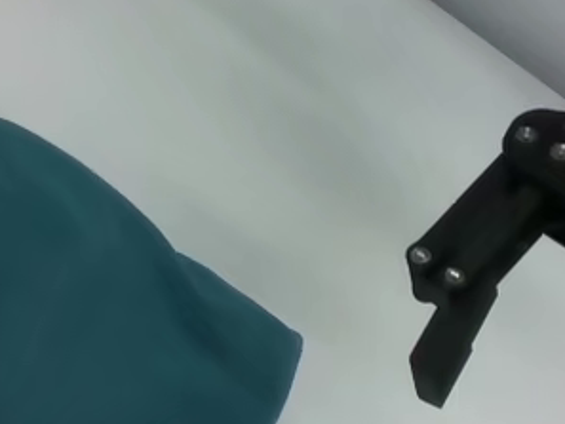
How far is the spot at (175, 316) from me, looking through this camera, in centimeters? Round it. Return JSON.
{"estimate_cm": 36}
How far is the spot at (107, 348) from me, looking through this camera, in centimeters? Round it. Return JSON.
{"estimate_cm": 33}
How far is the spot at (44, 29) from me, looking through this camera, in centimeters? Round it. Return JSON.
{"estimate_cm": 50}
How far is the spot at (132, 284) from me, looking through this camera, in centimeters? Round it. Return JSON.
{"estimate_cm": 35}
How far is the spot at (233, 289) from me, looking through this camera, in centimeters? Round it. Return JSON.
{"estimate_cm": 38}
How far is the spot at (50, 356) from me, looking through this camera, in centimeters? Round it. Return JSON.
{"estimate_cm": 32}
